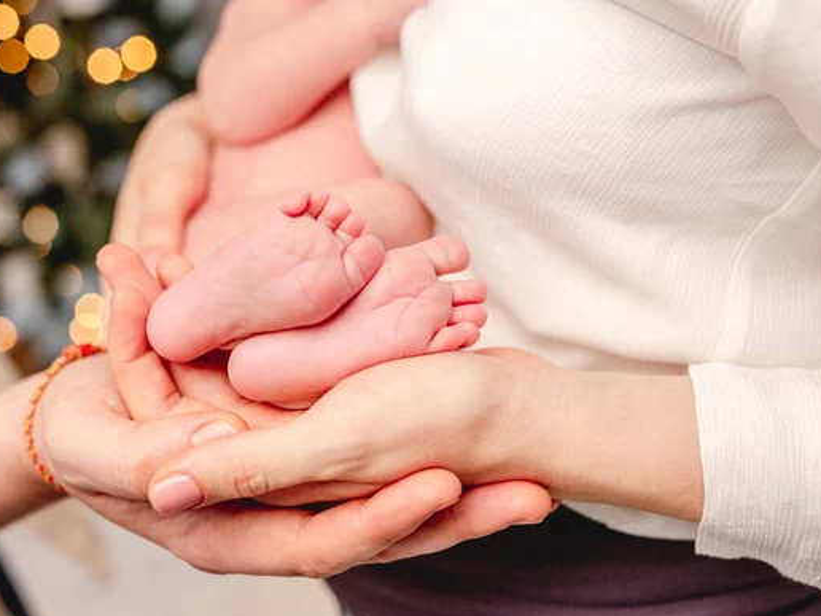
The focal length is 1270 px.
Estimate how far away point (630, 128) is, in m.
0.363
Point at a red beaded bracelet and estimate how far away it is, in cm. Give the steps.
Location: (37, 397)
Endpoints: (34, 467), (70, 346)
Apparent size = √((70 − 34)² + (467 − 346)²) = 126 px
Real size ≈ 4.4 cm
Depth = focal length × real size / apparent size = 1270 × 4.4 / 126 = 44.3 cm
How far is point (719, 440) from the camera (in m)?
0.363
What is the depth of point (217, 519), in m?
0.389
